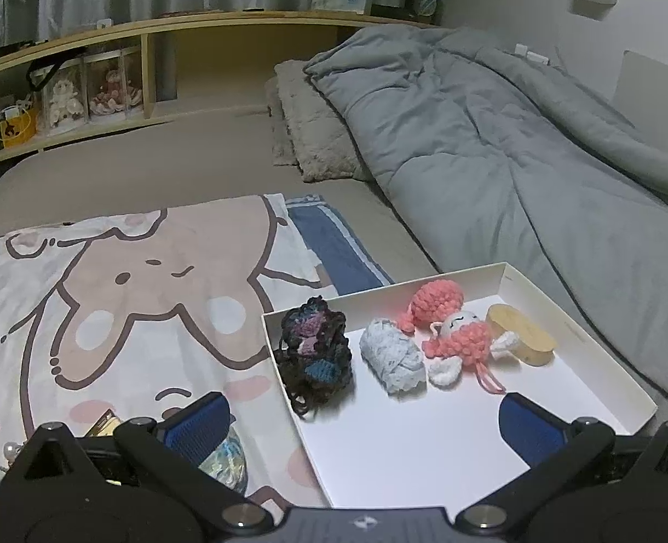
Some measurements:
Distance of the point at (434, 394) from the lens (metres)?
approximately 0.370 metres
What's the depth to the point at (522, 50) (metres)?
approximately 0.805 metres
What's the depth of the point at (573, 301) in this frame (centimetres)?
approximately 41.1 centimetres
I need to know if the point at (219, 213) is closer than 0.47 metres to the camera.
no
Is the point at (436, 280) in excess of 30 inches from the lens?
no
